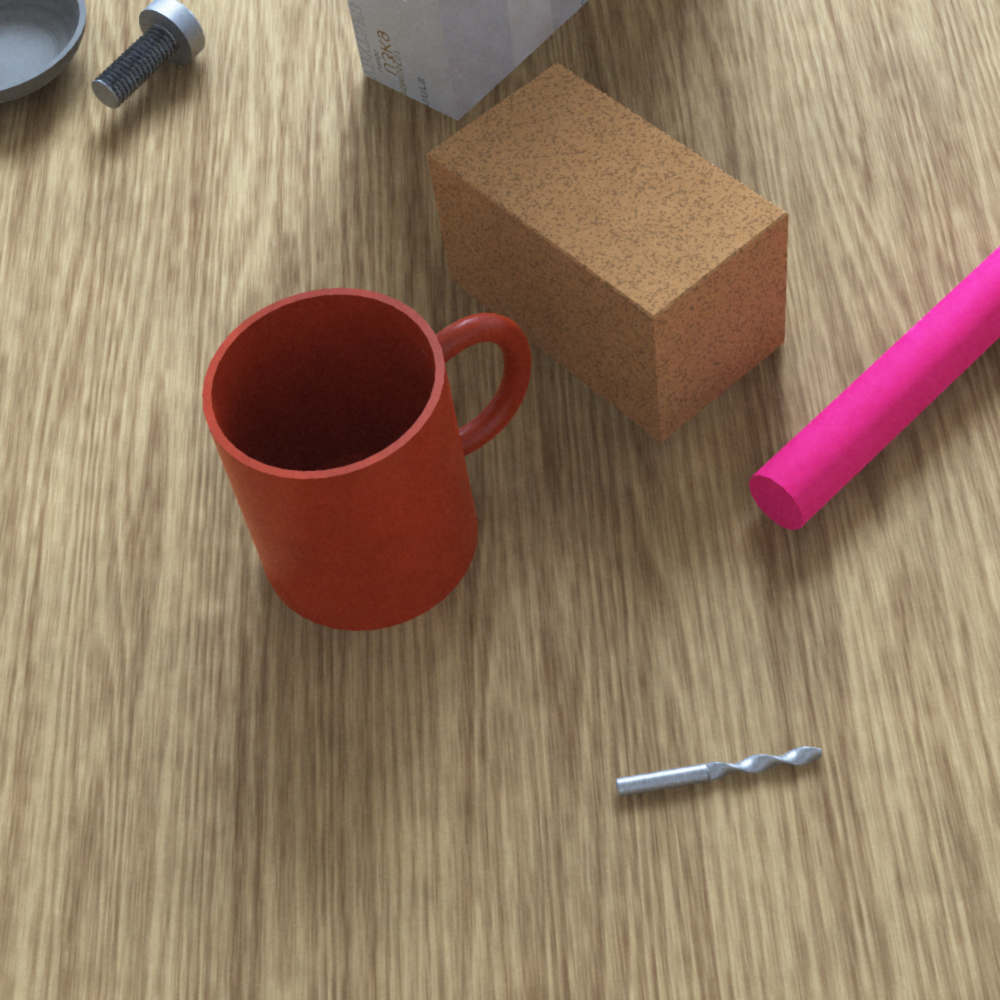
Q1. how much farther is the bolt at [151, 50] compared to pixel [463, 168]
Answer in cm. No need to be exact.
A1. approximately 14 cm

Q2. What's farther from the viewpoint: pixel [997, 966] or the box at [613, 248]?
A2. the box at [613, 248]

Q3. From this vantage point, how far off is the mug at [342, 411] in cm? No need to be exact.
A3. approximately 66 cm

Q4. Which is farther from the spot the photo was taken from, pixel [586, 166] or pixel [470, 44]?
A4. pixel [470, 44]

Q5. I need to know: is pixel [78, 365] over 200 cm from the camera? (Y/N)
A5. N

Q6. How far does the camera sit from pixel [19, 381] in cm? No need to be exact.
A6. approximately 72 cm

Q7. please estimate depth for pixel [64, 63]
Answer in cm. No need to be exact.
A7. approximately 81 cm

